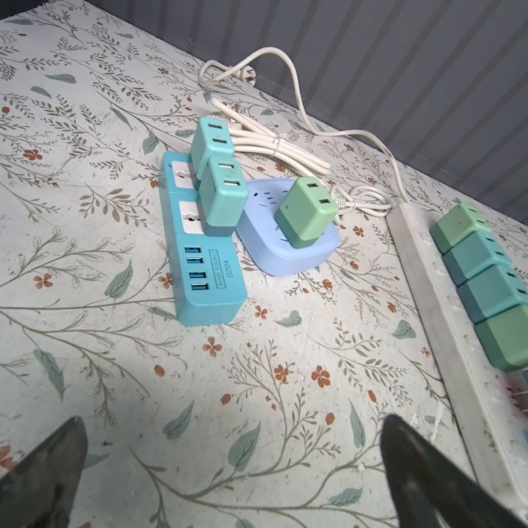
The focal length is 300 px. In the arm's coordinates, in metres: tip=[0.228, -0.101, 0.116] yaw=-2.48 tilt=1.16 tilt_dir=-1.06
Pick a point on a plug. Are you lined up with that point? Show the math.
Plug: at (307, 211)
Where the gripper would land if it went straight down: (169, 473)
Offset right in the picture ≈ 0.083 m
Offset up in the picture ≈ 0.166 m
Picture right, in the arm's axes = (cos(yaw), sin(yaw)) = (cos(-2.48), sin(-2.48)) = (-0.789, -0.614)
Picture up, in the arm's axes = (-sin(yaw), cos(yaw)) = (0.614, -0.789)
Move = offset right * picture right + offset up * picture up = 0.083 * (-0.789, -0.614) + 0.166 * (0.614, -0.789) = (0.036, -0.182) m
Goal = tip + move = (0.228, -0.101) + (0.036, -0.182) = (0.264, -0.283) m
Distance to move = sqrt(0.036^2 + (-0.182)^2) = 0.186 m
Lined up (within 0.02 m)? 0.186 >= 0.02, so no
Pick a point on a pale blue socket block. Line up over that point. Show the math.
Pale blue socket block: at (477, 254)
Where the gripper would land if it went straight down: (169, 473)
Offset right in the picture ≈ 0.286 m
Offset up in the picture ≈ 0.177 m
Picture right, in the arm's axes = (cos(yaw), sin(yaw)) = (cos(-2.48), sin(-2.48)) = (-0.789, -0.614)
Picture up, in the arm's axes = (-sin(yaw), cos(yaw)) = (0.614, -0.789)
Move = offset right * picture right + offset up * picture up = 0.286 * (-0.789, -0.614) + 0.177 * (0.614, -0.789) = (-0.117, -0.315) m
Goal = tip + move = (0.228, -0.101) + (-0.117, -0.315) = (0.111, -0.416) m
Distance to move = sqrt((-0.117)^2 + (-0.315)^2) = 0.336 m
Lined up before moving (within 0.02 m)? 0.336 >= 0.02, so no
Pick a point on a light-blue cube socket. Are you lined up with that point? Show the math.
Light-blue cube socket: at (494, 290)
Where the gripper would land if it went straight down: (169, 473)
Offset right in the picture ≈ 0.284 m
Offset up in the picture ≈ 0.136 m
Picture right, in the arm's axes = (cos(yaw), sin(yaw)) = (cos(-2.48), sin(-2.48)) = (-0.789, -0.614)
Picture up, in the arm's axes = (-sin(yaw), cos(yaw)) = (0.614, -0.789)
Move = offset right * picture right + offset up * picture up = 0.284 * (-0.789, -0.614) + 0.136 * (0.614, -0.789) = (-0.141, -0.282) m
Goal = tip + move = (0.228, -0.101) + (-0.141, -0.282) = (0.087, -0.383) m
Distance to move = sqrt((-0.141)^2 + (-0.282)^2) = 0.315 m
Lined up (within 0.02 m)? 0.315 >= 0.02, so no
